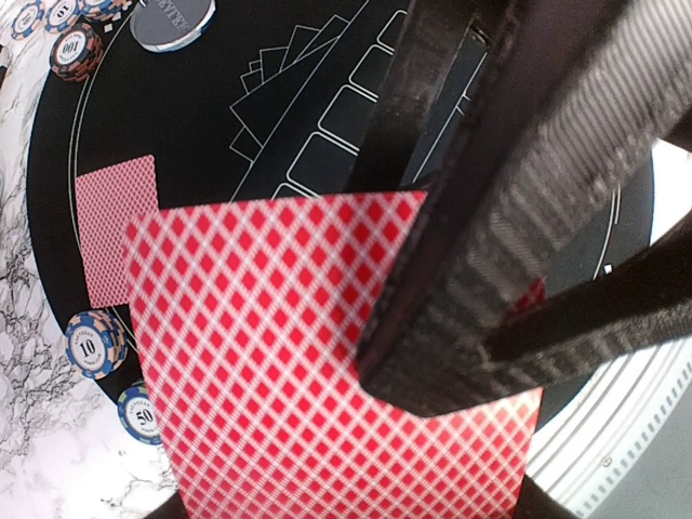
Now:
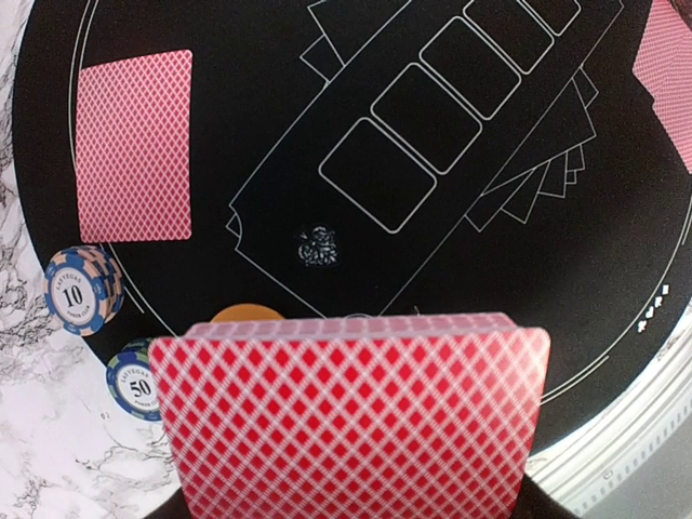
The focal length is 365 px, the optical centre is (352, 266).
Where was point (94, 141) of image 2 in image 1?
[93, 230]
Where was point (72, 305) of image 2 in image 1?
[88, 355]
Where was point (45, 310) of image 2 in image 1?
[68, 367]
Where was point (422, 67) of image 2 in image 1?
[321, 134]
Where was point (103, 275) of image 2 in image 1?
[109, 329]
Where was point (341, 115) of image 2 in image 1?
[265, 185]
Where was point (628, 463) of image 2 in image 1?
[630, 447]
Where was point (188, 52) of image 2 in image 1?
[151, 156]
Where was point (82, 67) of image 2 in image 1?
[76, 175]
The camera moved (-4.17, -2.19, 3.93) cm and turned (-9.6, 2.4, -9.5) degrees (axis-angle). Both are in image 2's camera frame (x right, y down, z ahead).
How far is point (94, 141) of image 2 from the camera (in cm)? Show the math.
Same point in image 1: (93, 230)
Lens distortion: too large to triangulate
Depth ≈ 13.9 cm
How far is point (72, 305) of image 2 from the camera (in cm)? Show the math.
Same point in image 1: (88, 355)
Lens distortion: too large to triangulate
Depth ≈ 13.6 cm
